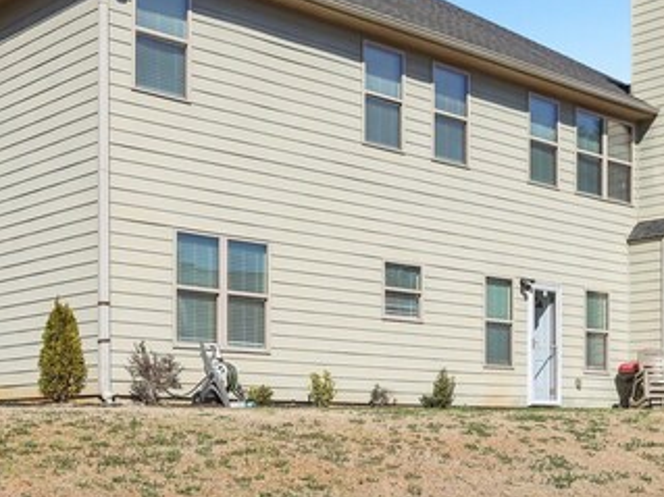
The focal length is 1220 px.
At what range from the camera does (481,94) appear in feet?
64.8

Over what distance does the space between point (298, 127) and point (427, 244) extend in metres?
3.04

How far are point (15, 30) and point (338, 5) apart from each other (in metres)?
4.45

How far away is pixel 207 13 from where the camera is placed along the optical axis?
15.8 meters

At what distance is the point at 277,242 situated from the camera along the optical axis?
1646 centimetres

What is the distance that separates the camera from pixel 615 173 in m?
22.6

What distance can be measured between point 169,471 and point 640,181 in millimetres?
14394

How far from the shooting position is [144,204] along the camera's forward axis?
14.9 metres

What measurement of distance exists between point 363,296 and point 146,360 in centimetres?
406

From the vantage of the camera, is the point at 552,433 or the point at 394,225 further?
the point at 394,225

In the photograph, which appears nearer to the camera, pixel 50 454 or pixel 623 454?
pixel 50 454

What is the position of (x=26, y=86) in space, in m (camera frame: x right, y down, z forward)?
(-4.09, -2.17, 16.05)

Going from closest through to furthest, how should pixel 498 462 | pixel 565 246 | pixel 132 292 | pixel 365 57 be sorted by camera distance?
pixel 498 462
pixel 132 292
pixel 365 57
pixel 565 246

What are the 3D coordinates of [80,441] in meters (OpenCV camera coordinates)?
(-2.34, 1.80, 11.35)

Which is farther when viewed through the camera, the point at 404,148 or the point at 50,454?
the point at 404,148

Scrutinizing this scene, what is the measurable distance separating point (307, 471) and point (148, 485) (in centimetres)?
158

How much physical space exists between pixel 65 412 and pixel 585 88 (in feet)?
38.2

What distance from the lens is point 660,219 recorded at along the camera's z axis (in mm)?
22431

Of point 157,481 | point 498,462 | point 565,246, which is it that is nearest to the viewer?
point 157,481

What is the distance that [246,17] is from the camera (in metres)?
16.2

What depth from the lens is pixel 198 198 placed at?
15.5 meters

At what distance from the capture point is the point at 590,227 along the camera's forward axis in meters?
21.8

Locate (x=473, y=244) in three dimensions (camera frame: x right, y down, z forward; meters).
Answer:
(2.24, -0.07, 19.39)
